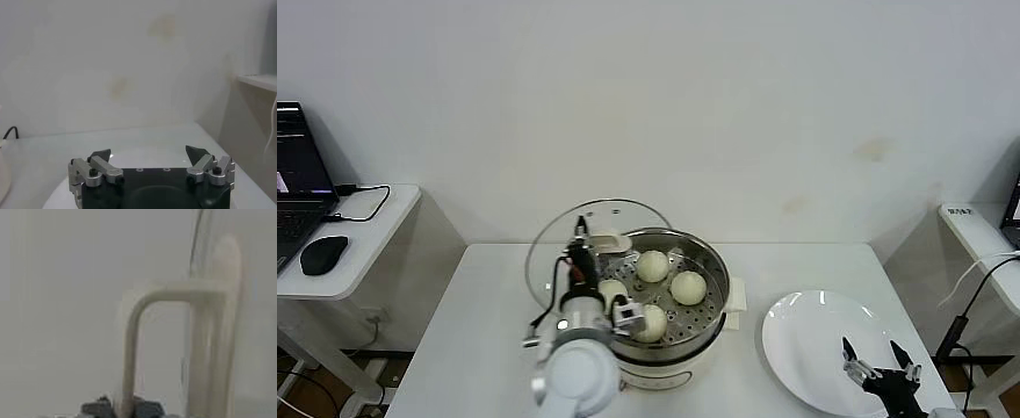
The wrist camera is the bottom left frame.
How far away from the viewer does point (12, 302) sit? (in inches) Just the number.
18.7

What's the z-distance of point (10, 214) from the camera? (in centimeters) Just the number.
45.2

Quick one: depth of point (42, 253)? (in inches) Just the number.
18.3

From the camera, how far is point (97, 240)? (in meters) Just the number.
0.464

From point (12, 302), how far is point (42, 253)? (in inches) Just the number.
2.4

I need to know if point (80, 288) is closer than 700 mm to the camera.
yes

